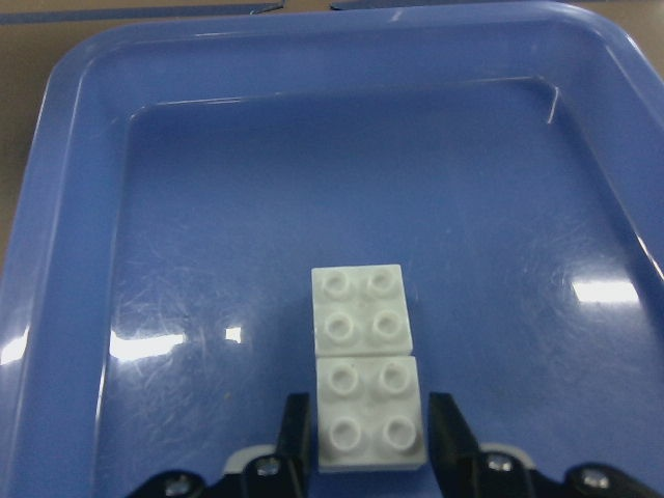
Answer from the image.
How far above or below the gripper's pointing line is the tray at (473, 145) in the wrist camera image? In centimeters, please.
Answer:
9.9 centimetres up.
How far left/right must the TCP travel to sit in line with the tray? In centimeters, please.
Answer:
5.5 centimetres to the right.
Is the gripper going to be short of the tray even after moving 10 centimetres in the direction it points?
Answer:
No.
